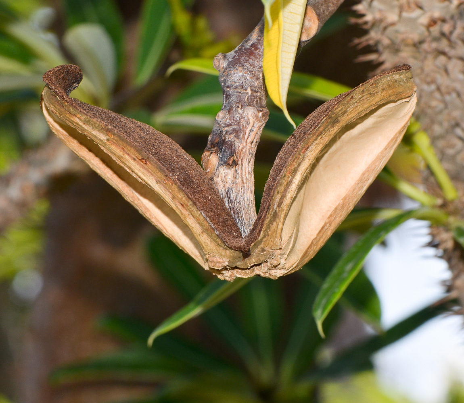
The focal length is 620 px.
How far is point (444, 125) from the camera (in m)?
0.42
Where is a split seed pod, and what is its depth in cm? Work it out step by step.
Location: (289, 187)
Endpoints: (50, 126), (376, 173)
Size in the image = √((376 - 50)² + (173 - 126)²) = 329 px
True size ≈ 15.4 cm
Distance from the camera = focal length × true size / size in the image = 620 × 15.4 / 329 = 29.0 cm
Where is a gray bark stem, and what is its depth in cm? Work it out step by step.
Location: (238, 127)
Endpoints: (242, 235), (262, 20)
Size in the image = √((262 - 242)² + (235 - 20)²) = 216 px
True size ≈ 10.6 cm
Distance from the camera = focal length × true size / size in the image = 620 × 10.6 / 216 = 30.4 cm
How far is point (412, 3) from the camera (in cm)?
38.5
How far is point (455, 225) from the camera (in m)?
0.44
